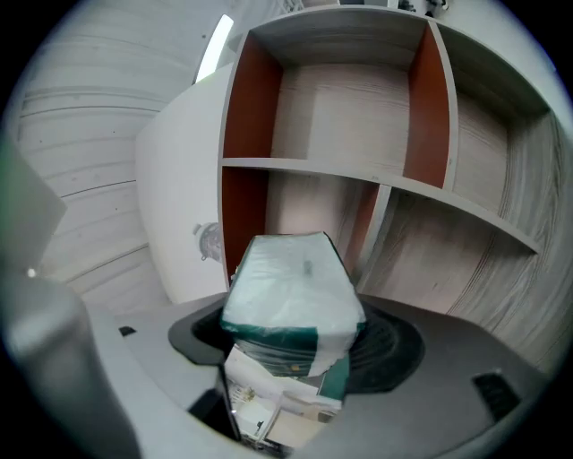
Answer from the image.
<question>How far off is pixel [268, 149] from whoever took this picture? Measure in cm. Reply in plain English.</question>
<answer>Pixel [268, 149] is at a depth of 25 centimetres.</answer>
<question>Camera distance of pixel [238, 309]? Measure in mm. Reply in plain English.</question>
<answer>In this image, the depth of pixel [238, 309] is roughly 76 millimetres.</answer>
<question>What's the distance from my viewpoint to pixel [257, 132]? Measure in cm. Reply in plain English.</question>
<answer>From the lens, pixel [257, 132] is about 21 centimetres away.</answer>
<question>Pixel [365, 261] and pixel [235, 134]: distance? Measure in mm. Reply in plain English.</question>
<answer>Between pixel [365, 261] and pixel [235, 134], the distance is 246 millimetres.</answer>
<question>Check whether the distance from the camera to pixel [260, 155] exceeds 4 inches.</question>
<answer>yes</answer>
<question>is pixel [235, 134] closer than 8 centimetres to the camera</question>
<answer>no</answer>
